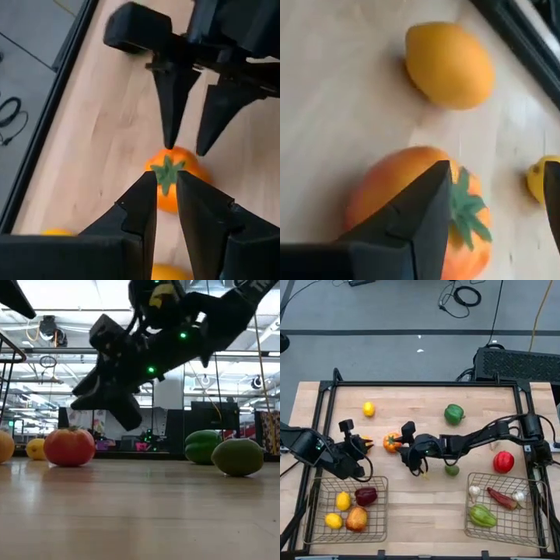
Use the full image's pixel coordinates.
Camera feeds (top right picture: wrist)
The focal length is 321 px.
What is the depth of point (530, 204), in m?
0.33
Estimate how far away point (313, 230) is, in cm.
16.0
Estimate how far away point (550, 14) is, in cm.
198.9
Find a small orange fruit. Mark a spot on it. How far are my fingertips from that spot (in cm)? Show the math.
Where the fingertips would meet: at (498, 173), depth ≈ 10.9 cm
Small orange fruit: at (449, 65), depth ≈ 22.9 cm
Ahead = object depth − fingertip depth = 22.9 − 10.9 = 12.0 cm
Right of the fingertips ≈ -2.3 cm
Down from the fingertips ≈ -5.6 cm
Straight-line distance = √(ahead² + right² + down²) = √(12.0² + (-2.3)² + (-5.6)²) = 13.4 cm
